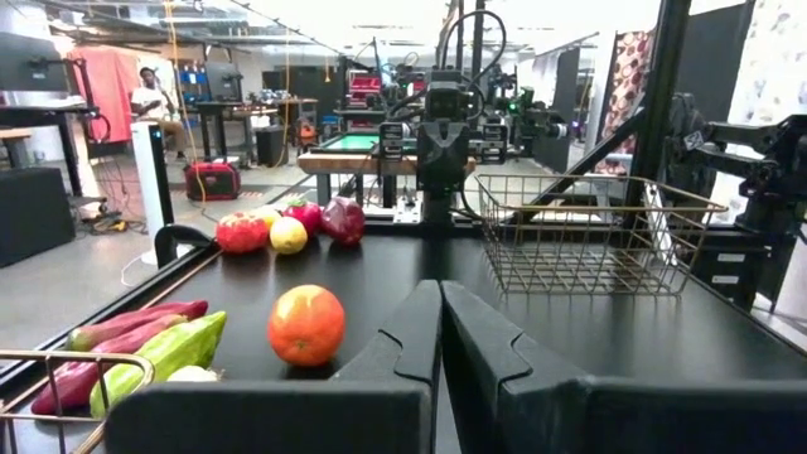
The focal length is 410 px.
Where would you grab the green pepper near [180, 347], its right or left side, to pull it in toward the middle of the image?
right

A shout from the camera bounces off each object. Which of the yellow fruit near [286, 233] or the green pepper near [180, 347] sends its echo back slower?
the yellow fruit

